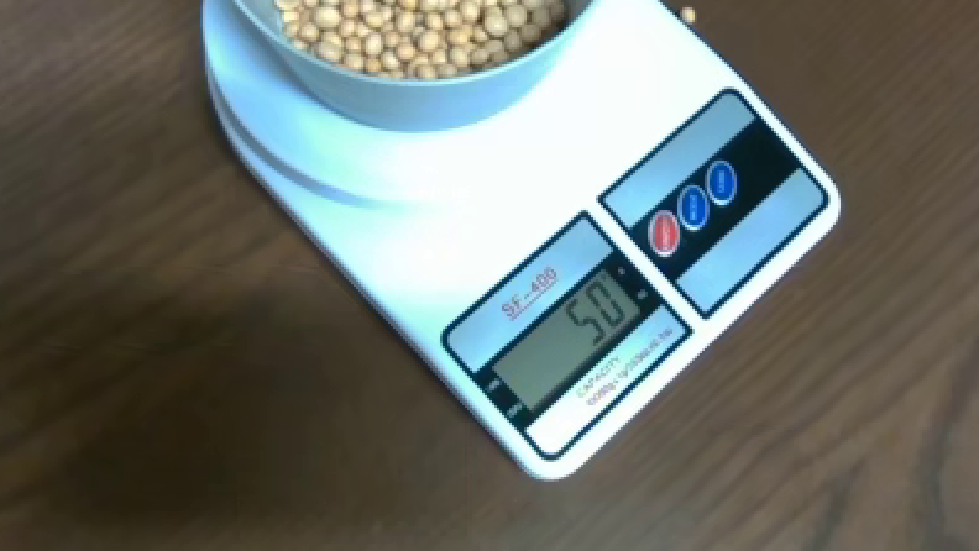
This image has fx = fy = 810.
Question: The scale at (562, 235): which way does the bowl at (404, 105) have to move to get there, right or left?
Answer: Right.

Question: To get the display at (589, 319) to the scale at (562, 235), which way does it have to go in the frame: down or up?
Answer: Up.

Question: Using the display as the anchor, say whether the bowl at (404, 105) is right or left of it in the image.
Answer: Left.

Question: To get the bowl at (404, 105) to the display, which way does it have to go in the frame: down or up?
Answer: Down.

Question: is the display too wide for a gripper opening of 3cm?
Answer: No.

